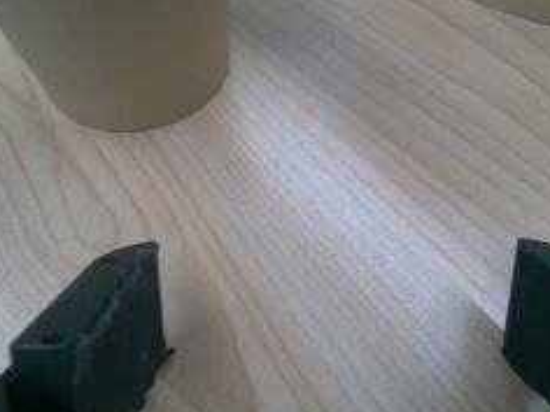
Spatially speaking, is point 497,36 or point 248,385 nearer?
point 248,385

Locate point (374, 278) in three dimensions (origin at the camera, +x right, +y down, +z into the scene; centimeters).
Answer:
(2.2, 1.6, 11.1)

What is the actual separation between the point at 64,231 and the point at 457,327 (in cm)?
9.1

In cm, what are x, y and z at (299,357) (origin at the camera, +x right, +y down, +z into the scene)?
(0.5, 3.1, 10.2)

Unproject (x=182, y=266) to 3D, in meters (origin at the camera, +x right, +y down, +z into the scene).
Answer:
(-0.020, 0.014, 0.114)

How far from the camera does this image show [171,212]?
0.12 m

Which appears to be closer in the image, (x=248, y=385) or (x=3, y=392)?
(x=3, y=392)

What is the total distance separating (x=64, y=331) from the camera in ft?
0.20

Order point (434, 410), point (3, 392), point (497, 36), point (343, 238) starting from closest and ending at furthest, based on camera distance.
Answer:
point (3, 392) < point (434, 410) < point (343, 238) < point (497, 36)

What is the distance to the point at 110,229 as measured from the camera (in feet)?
0.39

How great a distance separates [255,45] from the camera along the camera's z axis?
153mm

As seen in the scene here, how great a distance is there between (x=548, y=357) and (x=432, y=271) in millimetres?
38

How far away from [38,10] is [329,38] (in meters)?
0.08

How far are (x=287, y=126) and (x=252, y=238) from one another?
35 mm

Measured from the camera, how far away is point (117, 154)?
0.434 feet

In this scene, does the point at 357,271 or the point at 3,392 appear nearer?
the point at 3,392

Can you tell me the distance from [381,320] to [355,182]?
0.118 ft

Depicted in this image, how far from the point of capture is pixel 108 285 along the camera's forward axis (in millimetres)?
73

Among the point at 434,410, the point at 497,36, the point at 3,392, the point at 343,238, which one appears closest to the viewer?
the point at 3,392

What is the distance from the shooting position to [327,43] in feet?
0.50

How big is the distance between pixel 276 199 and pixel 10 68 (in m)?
0.09

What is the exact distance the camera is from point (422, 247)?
0.11m

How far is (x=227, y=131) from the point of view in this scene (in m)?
0.14
